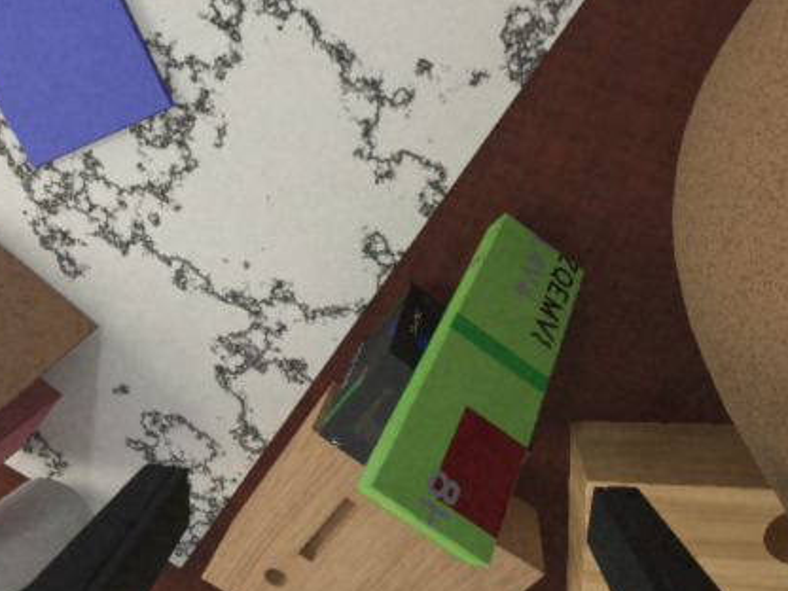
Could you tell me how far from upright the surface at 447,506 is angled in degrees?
Roughly 34°

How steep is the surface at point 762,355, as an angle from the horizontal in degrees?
Roughly 88°

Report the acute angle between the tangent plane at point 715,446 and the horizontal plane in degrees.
Roughly 90°

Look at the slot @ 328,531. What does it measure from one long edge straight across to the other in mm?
Roughly 9 mm

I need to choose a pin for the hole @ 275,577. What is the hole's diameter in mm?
Roughly 13 mm

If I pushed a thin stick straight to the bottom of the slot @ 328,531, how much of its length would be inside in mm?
Roughly 8 mm

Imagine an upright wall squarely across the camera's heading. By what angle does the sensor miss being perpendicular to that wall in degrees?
Roughly 26°

